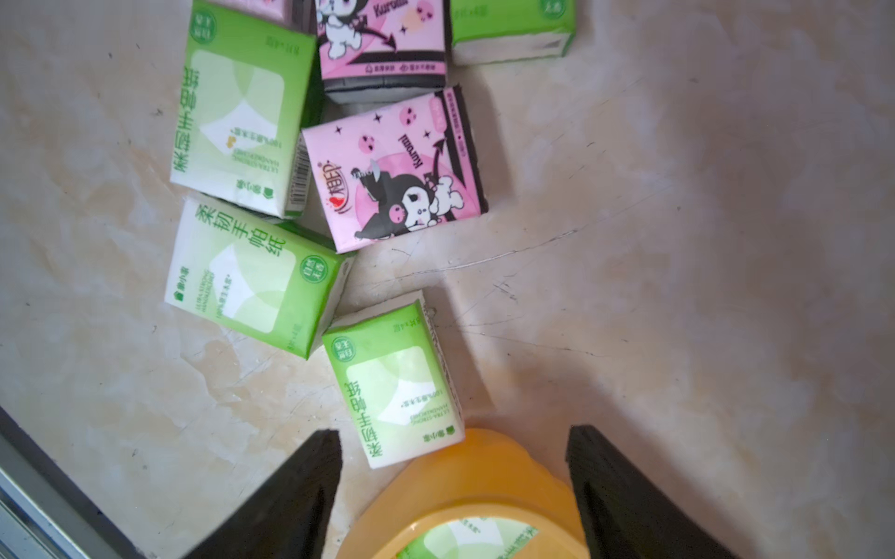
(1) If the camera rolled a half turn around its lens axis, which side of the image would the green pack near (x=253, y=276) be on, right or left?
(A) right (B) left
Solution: (A) right
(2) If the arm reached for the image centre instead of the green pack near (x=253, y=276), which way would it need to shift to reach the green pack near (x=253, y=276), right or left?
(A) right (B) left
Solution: (B) left
